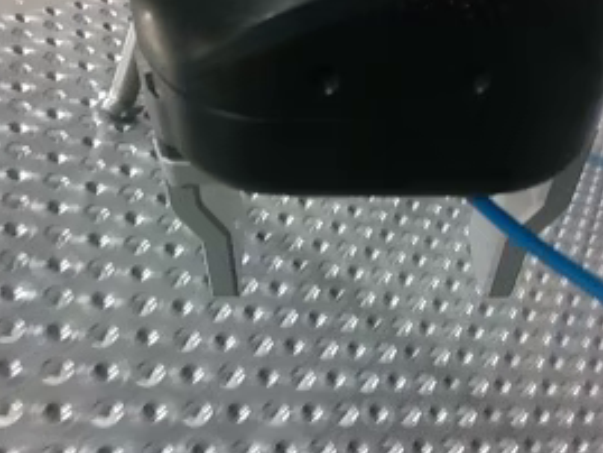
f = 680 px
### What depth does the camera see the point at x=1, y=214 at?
241 millimeters

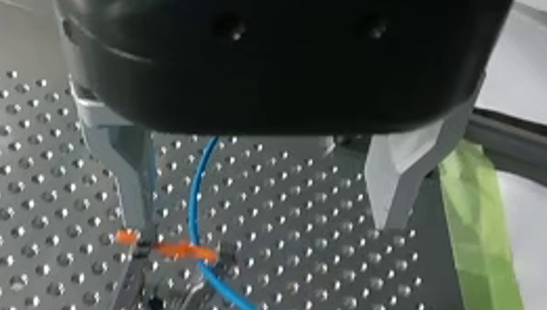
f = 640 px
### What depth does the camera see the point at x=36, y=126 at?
406 millimeters

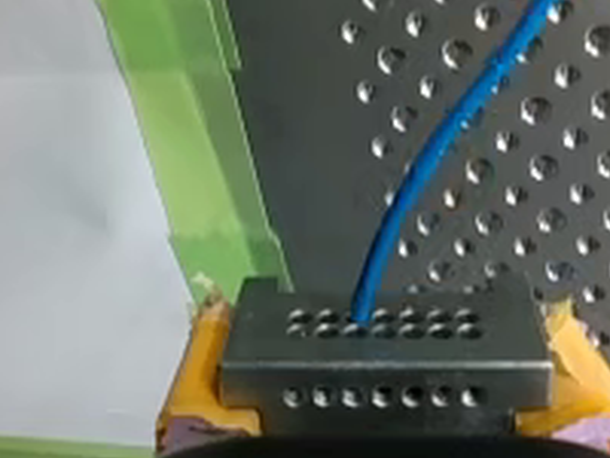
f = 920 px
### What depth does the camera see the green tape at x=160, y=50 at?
300 millimeters

